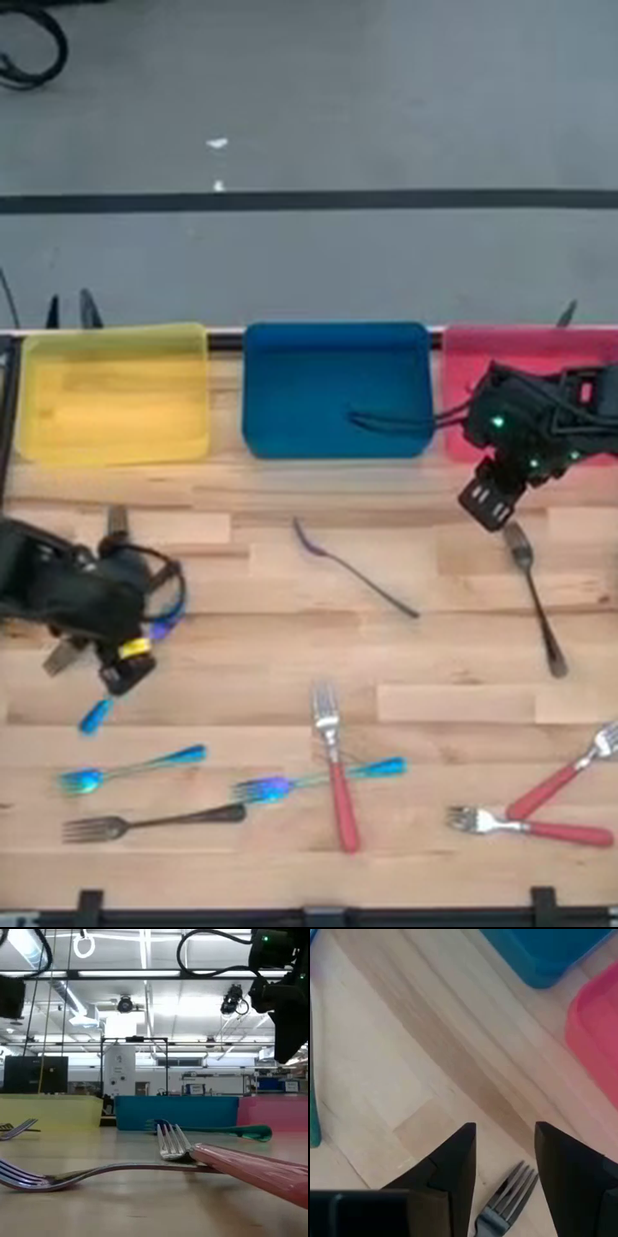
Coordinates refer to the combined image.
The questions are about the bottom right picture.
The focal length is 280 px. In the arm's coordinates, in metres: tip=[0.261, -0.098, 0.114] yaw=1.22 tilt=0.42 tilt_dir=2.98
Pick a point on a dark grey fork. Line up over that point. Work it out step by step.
Dark grey fork: pixel (505, 1199)
Spot straight below the gripper: (509, 1114)
Error right in the image ≈ -0.003 m
Error up in the image ≈ -0.067 m
Image right, in the arm's axes = (cos(yaw), sin(yaw)) = (cos(1.22), sin(1.22)) = (0.344, 0.939)
Image up, in the arm's axes = (-sin(yaw), cos(yaw)) = (-0.939, 0.344)
Move = error right * image right + error up * image up = -0.003 * (0.344, 0.939) + (-0.067) * (-0.939, 0.344) = (0.062, -0.026) m
Goal = tip + move = (0.261, -0.098) + (0.062, -0.026) = (0.323, -0.124) m
Distance to move = sqrt(0.062^2 + (-0.026)^2) = 0.067 m
Lined up before moving (within 0.02 m)? 0.067 >= 0.02, so no
